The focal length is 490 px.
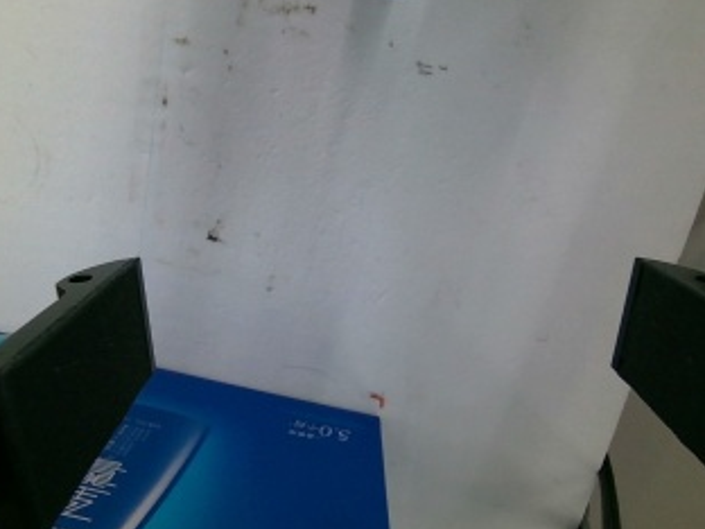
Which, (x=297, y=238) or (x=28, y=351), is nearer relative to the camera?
(x=28, y=351)

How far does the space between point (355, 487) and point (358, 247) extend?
12.3 centimetres

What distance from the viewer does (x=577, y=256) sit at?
0.910 ft

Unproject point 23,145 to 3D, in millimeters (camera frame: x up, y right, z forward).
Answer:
(65, -180, 261)

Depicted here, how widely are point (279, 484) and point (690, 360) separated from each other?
18.2cm

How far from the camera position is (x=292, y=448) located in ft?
0.803

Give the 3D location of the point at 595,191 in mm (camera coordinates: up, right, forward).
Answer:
(40, 132, 269)

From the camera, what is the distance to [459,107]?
0.259 meters

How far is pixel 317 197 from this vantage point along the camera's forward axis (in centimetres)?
26.9

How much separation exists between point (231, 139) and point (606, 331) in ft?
0.783

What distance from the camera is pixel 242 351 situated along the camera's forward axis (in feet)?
0.949

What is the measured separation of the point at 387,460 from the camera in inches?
12.05

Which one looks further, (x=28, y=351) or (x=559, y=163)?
(x=559, y=163)

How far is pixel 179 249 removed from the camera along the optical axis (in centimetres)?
27.5

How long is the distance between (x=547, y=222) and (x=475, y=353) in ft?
0.279

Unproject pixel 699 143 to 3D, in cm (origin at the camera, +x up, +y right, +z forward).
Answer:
(6.4, 18.4, 26.4)

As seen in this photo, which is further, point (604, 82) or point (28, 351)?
point (604, 82)

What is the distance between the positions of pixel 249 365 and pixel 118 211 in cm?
11.5

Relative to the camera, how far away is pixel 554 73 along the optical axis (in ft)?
0.838

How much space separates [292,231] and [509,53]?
0.147m

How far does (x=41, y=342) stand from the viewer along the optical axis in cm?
6.5
